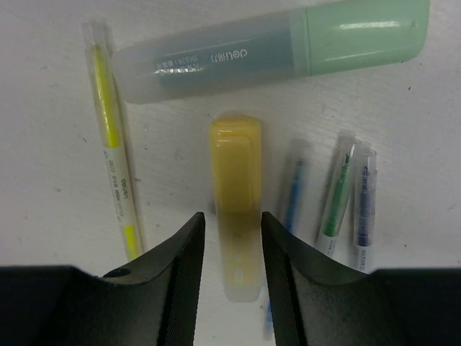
[request] In which lateral direction, left or right, does the mint green marker at x=274, y=46 sit relative to the gripper?
[reply] right
[request] What depth would a depth sensor at the camera report for the yellow marker at x=235, y=202?
[reply] roughly 134 mm
[request] How far do I need to slide sideways to line up with the yellow marker at x=235, y=202?
[reply] 1 mm right
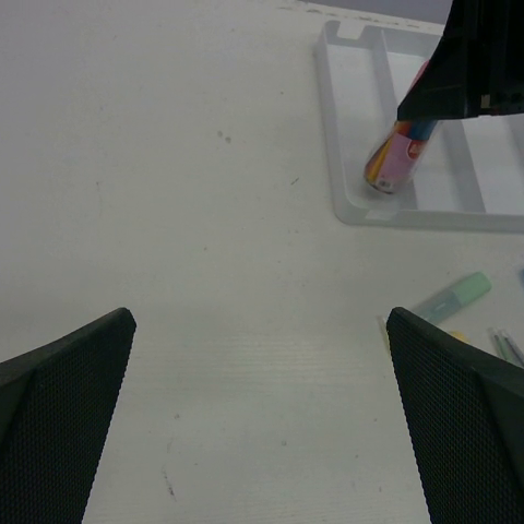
[request] In which lateral direction, left or right, does the glue-stick tube at x=393, y=166 sit relative to the gripper?
[reply] right
[request] What depth would a depth sensor at the camera report for the glue-stick tube at x=393, y=166?
[reply] roughly 410 mm
